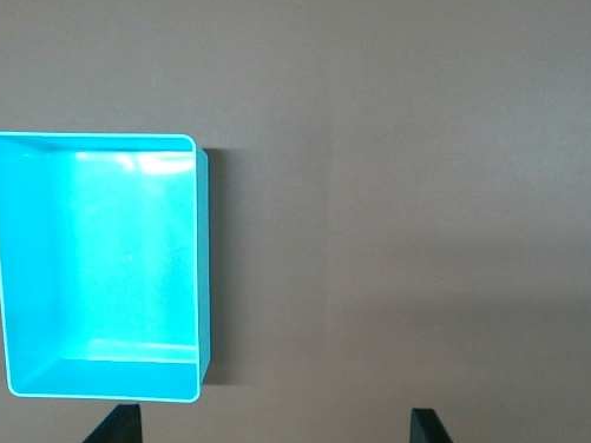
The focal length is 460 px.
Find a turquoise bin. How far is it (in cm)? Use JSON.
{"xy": [102, 212], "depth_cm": 62.3}
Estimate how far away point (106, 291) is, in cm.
64.1
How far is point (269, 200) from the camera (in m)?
0.617
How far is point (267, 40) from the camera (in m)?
0.585
